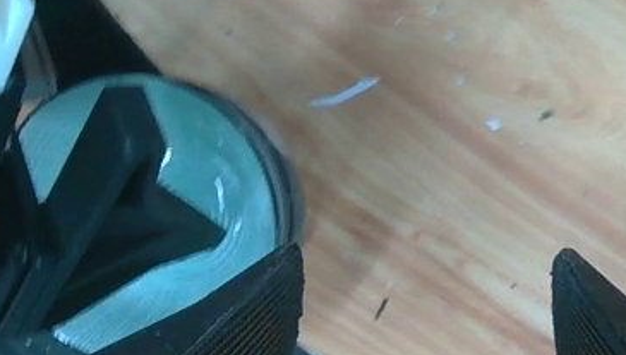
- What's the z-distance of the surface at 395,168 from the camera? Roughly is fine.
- It's about 35 centimeters away.
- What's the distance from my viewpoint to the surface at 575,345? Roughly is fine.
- 11 centimeters.
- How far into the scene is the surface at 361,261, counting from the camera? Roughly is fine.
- I'd estimate 35 centimeters.
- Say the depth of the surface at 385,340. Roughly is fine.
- Its depth is about 35 centimeters.
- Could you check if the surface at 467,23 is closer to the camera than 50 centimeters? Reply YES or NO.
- YES
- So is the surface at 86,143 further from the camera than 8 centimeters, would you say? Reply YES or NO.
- YES
